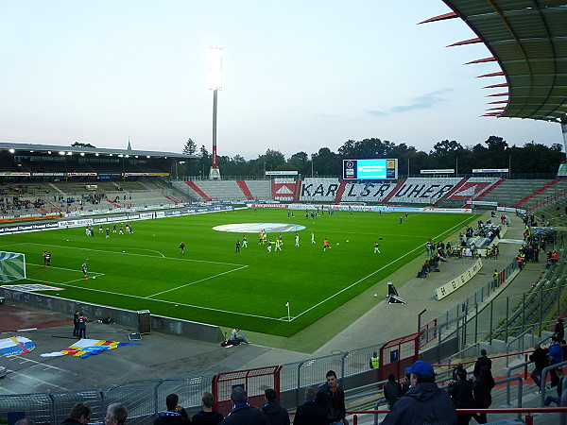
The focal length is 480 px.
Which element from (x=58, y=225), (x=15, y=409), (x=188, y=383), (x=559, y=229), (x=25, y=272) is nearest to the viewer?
(x=15, y=409)

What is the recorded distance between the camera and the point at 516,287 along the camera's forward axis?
1025 inches

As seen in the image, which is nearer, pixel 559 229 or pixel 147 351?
pixel 147 351

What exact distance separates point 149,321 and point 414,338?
10886mm

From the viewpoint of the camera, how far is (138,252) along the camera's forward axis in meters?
40.4

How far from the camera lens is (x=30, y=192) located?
254 ft

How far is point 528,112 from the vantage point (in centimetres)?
2350

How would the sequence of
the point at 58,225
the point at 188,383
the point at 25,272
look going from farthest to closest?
the point at 58,225 > the point at 25,272 > the point at 188,383

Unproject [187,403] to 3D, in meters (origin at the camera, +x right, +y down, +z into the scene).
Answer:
(-2.52, 5.02, 12.57)

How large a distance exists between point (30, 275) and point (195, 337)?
1831 cm

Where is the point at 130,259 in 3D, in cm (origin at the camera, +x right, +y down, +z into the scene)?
(-1194, 366, 3747)

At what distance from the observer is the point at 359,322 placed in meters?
21.8

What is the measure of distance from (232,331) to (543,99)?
16241 millimetres

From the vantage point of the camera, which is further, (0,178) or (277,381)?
(0,178)

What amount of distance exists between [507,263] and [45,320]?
30.1 metres

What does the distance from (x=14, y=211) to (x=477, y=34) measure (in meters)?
70.1

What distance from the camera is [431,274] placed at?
31344 mm

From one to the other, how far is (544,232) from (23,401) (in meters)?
40.1

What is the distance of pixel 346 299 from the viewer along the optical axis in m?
25.5

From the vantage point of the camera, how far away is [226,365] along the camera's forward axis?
54.5ft

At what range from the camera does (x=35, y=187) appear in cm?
7956

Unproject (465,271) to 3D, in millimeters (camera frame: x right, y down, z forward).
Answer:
(11720, 3805, 30844)

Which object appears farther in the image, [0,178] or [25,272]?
[0,178]
